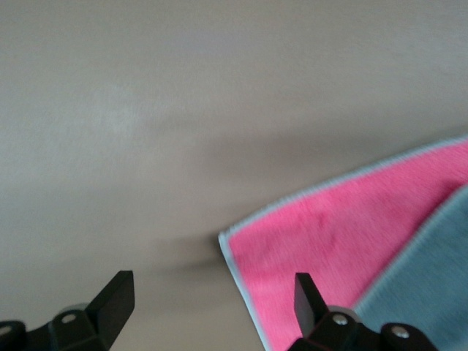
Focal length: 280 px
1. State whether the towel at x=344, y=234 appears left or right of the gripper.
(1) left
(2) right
(2) right
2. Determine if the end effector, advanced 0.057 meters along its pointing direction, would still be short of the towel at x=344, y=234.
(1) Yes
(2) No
(2) No
